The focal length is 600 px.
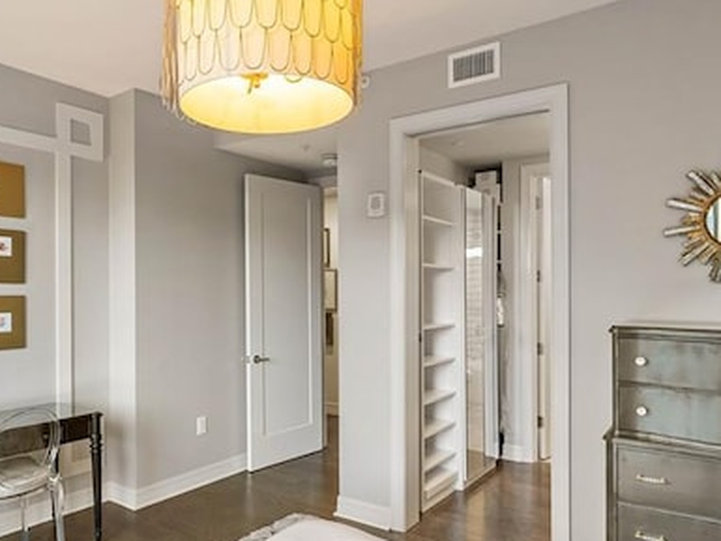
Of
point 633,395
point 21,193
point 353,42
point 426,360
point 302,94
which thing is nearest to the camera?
point 353,42

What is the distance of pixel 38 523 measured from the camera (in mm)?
3344

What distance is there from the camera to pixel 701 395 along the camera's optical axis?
2271 mm

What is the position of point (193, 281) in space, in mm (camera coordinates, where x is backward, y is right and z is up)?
(-4155, -1188, -84)

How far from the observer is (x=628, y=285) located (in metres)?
2.76

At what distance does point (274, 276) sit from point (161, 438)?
1.53 meters

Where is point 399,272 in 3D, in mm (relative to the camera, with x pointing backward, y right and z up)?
(-3409, 215, -17)

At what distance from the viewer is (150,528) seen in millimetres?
3330

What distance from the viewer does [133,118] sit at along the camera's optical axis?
12.4ft

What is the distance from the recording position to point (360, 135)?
11.8 ft

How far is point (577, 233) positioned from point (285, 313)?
2580mm

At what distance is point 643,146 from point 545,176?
2.33m

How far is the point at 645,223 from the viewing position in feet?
8.99

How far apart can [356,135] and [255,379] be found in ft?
6.67

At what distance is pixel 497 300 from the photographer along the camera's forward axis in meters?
4.99

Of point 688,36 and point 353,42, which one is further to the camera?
point 688,36

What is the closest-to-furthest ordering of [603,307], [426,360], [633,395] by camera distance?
[633,395] → [603,307] → [426,360]

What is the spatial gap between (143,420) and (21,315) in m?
1.00

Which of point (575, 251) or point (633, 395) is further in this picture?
point (575, 251)

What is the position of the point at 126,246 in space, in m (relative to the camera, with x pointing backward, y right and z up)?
(-3.77, -1.52, 0.15)

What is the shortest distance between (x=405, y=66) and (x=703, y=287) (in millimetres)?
1892

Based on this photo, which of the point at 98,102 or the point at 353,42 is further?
the point at 98,102

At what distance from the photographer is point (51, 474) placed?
2.83 meters
